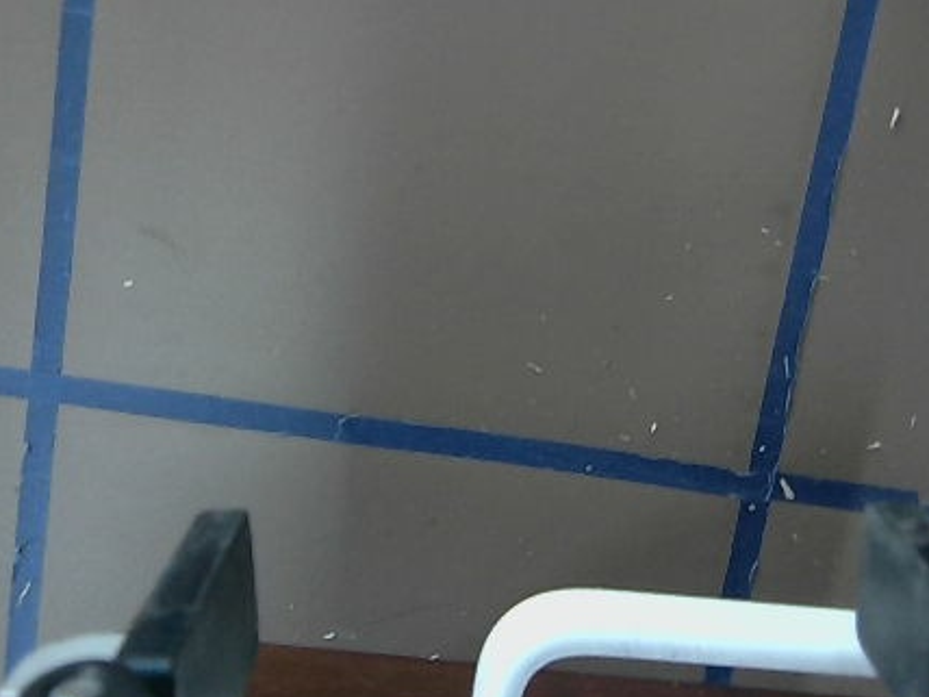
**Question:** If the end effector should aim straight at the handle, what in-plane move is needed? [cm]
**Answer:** 0.4 cm to the right and 3.3 cm down.

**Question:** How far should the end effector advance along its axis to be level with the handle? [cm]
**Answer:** About 2.5 cm.

